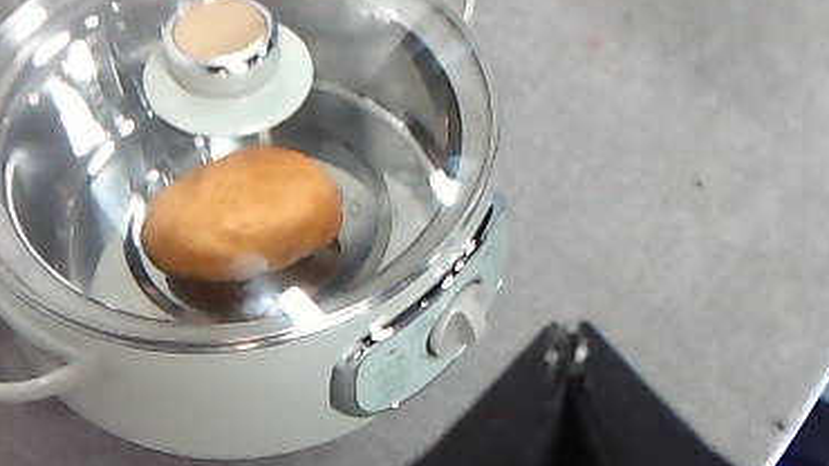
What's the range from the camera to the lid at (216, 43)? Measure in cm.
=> 41.8cm.
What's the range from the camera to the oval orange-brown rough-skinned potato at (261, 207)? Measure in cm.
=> 48.6cm.
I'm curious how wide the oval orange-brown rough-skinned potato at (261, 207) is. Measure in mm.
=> I'd put it at 59mm.
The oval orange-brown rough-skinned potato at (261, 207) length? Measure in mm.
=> That's around 96mm.
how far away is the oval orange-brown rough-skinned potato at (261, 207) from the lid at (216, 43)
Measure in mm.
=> I'd say 98mm.
